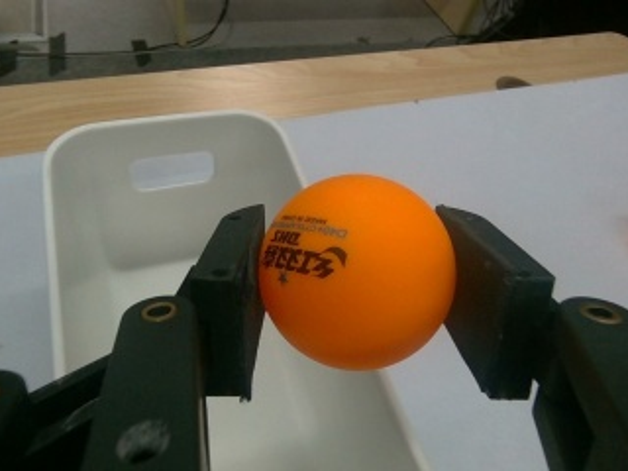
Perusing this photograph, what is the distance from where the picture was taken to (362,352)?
8.4 cm

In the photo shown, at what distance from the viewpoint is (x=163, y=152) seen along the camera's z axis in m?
0.198

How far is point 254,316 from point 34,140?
321 millimetres

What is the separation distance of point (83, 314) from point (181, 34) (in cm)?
160.6

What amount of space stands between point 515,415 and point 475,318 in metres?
0.191

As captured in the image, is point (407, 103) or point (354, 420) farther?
point (407, 103)

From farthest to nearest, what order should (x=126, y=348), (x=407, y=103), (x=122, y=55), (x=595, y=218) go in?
(x=122, y=55)
(x=407, y=103)
(x=595, y=218)
(x=126, y=348)

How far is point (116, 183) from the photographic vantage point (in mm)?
202

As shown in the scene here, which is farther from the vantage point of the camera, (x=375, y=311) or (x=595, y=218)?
(x=595, y=218)

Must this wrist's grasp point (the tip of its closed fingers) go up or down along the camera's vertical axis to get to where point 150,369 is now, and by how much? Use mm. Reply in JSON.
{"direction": "down", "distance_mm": 17}

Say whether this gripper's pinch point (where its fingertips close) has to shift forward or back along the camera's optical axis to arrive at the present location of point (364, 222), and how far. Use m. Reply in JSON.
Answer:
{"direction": "back", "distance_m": 0.028}

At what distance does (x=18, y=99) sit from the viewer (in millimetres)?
341

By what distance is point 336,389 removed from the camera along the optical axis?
18.3 cm

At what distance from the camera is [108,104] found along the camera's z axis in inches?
13.94

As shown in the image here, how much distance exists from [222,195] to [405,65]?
1.021 feet

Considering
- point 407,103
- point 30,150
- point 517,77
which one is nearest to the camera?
point 30,150

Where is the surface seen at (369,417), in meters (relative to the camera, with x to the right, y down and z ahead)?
(0.020, 0.064, 0.150)

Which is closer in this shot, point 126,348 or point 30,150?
point 126,348

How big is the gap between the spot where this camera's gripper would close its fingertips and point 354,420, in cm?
8.8

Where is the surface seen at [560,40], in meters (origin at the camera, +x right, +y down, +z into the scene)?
(0.312, -0.248, 0.542)

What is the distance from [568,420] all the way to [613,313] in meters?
0.019

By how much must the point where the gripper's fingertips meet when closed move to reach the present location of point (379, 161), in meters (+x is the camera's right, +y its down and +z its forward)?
(0.044, -0.060, 0.224)

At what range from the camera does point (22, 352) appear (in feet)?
0.706

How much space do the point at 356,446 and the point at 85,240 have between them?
0.154 meters

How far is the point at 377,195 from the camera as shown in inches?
3.47

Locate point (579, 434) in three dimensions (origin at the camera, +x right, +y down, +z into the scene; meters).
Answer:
(0.041, 0.031, 0.066)

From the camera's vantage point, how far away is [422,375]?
0.792ft
